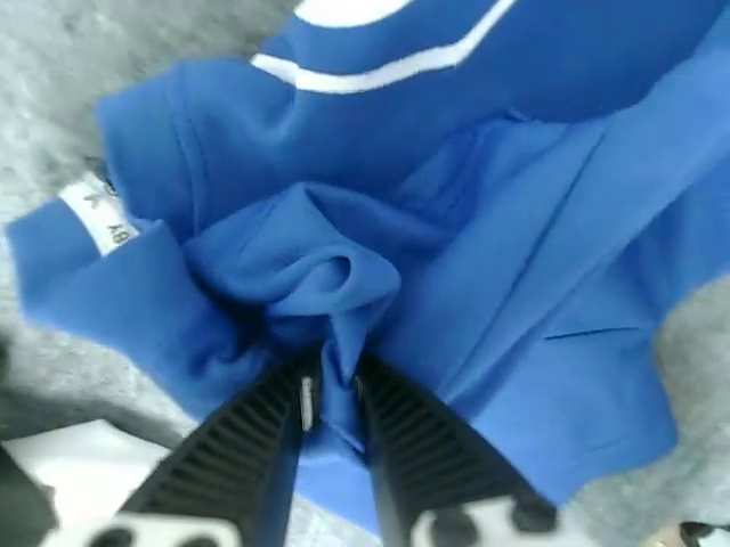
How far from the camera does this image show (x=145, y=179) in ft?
0.437

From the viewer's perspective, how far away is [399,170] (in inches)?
5.64

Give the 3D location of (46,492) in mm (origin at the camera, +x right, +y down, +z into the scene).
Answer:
(-101, 69, 164)

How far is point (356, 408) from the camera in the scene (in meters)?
0.122

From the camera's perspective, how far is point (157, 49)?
0.144 meters

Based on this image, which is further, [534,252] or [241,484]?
[534,252]

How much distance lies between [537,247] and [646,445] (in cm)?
9.2

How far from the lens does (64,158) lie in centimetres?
15.6

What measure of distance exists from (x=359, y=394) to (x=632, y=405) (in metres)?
0.096

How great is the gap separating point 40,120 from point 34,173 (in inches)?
0.66

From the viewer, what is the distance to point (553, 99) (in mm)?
138

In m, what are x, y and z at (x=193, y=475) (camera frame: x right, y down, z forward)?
(-0.029, 0.034, 0.087)

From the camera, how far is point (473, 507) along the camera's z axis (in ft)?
0.255

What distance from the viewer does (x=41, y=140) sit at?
15.4cm

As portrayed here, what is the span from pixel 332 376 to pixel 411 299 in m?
0.029

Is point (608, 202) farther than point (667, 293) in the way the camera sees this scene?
No

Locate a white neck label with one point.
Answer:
(97, 218)

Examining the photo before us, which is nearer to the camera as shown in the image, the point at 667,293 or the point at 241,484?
the point at 241,484
